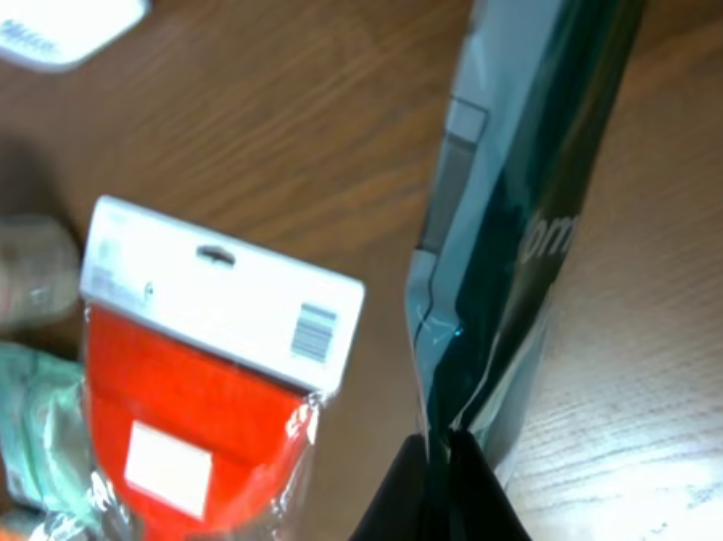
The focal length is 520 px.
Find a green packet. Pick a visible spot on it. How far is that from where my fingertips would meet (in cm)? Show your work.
Where the fingertips would meet: at (430, 479), depth ≈ 9.5 cm
Green packet: at (29, 380), depth ≈ 34.8 cm
Forward = object depth − fingertip depth = 34.8 − 9.5 = 25.3 cm
Right of the fingertips ≈ -27.1 cm
Down from the fingertips ≈ 2.8 cm
Straight-line distance = √(forward² + right² + down²) = √(25.3² + (-27.1)² + 2.8²) = 37.2 cm
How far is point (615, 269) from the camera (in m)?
0.251
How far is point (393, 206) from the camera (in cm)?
27.9
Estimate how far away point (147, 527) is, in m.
0.347
